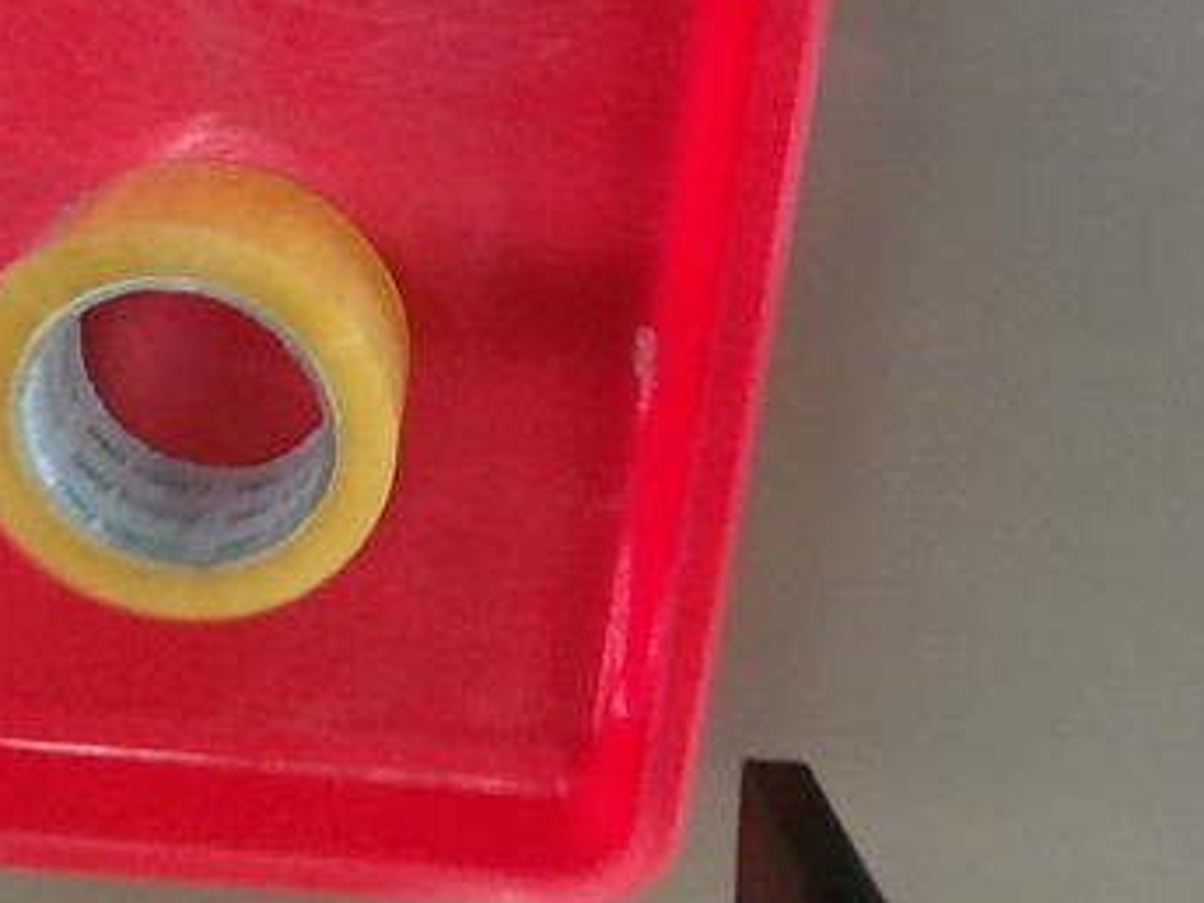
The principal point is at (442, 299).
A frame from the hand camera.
Can you work out the 3D position of the tape relative to the camera? Please use x right, y up, z backward and give the numbers in inches. -3.1, -2.5, -14.4
